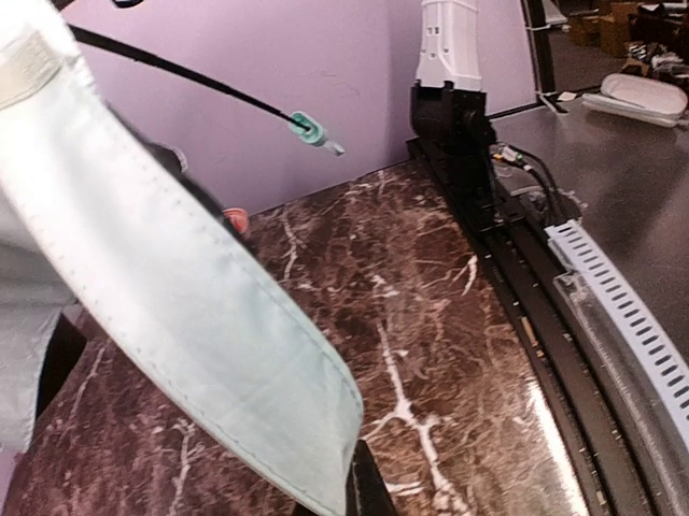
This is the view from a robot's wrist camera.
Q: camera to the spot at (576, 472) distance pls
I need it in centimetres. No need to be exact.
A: 19cm
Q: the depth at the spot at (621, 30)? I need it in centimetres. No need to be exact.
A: 255cm
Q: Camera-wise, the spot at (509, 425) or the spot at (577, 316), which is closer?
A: the spot at (509, 425)
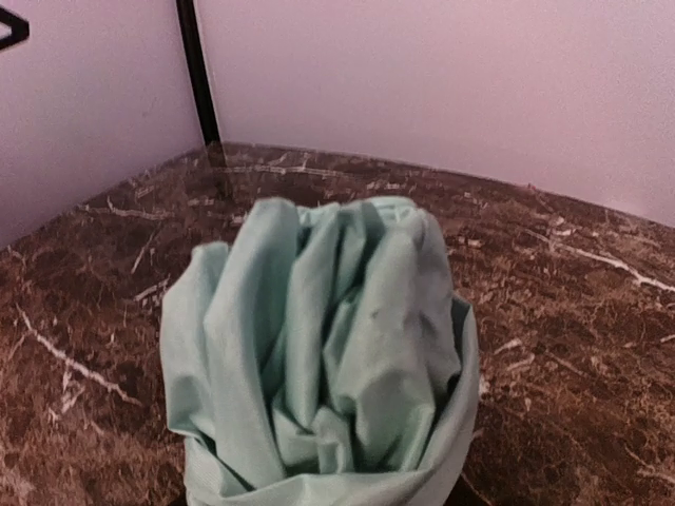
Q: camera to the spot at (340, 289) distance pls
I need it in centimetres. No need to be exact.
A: 8cm
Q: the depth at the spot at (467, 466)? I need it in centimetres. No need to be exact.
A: 16cm
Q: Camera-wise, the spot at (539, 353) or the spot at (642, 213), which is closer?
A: the spot at (539, 353)
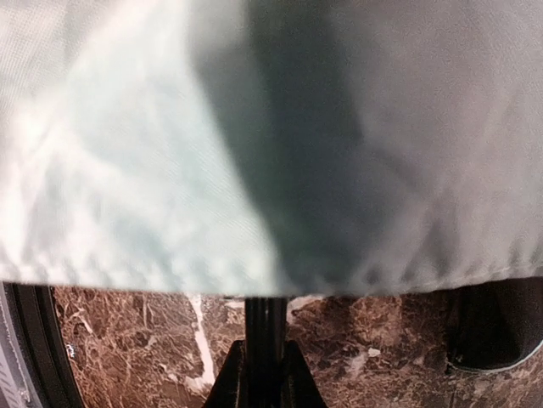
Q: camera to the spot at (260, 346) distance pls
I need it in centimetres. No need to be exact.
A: 7cm
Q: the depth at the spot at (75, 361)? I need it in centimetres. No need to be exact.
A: 14cm
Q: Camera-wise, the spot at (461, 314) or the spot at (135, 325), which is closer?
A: the spot at (461, 314)
